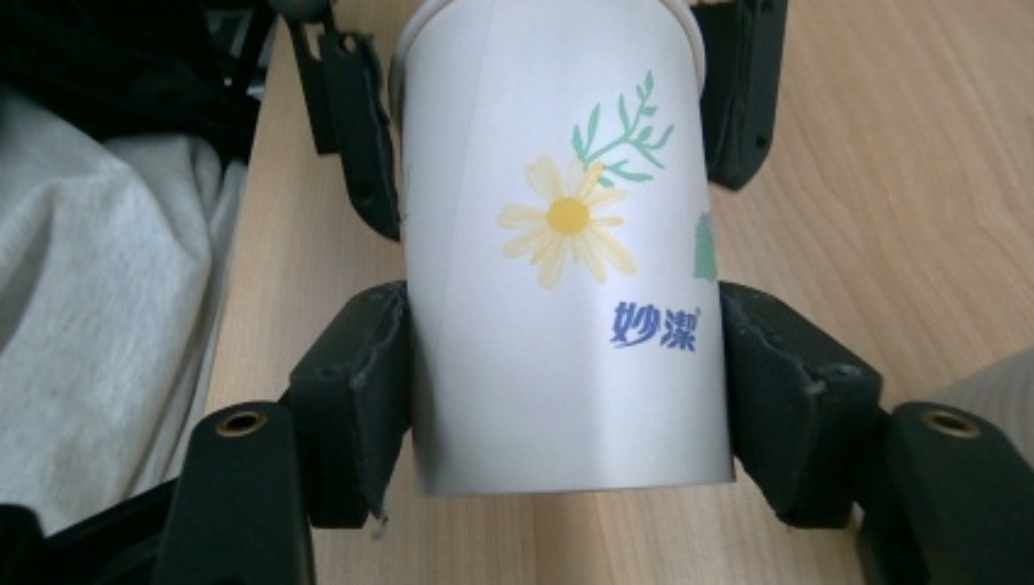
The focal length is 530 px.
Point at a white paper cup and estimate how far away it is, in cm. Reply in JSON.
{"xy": [569, 391], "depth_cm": 7.3}
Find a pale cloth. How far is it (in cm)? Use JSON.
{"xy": [120, 205], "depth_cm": 20.4}
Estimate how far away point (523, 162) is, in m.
0.078
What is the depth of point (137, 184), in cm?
21.1
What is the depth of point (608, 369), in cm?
7.3
